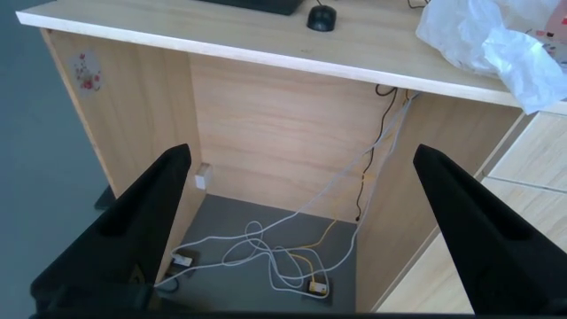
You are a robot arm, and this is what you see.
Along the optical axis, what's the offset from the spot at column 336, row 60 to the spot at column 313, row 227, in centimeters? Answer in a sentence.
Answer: The range offset of the spot at column 313, row 227 beyond the spot at column 336, row 60 is 80.5cm.
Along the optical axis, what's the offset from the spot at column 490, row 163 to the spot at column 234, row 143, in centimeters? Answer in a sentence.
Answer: The range offset of the spot at column 234, row 143 beyond the spot at column 490, row 163 is 60.7cm.
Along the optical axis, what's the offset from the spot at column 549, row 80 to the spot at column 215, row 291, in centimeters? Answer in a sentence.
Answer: The range offset of the spot at column 215, row 291 beyond the spot at column 549, row 80 is 71.2cm.
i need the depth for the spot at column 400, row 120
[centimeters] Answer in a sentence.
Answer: From the lens, the spot at column 400, row 120 is about 86.8cm away.
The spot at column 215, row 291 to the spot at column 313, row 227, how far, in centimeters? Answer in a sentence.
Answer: The spot at column 215, row 291 and the spot at column 313, row 227 sit about 44.6cm from each other.
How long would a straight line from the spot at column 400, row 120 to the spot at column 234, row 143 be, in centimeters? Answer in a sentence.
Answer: A straight line from the spot at column 400, row 120 to the spot at column 234, row 143 would be 57.1cm long.
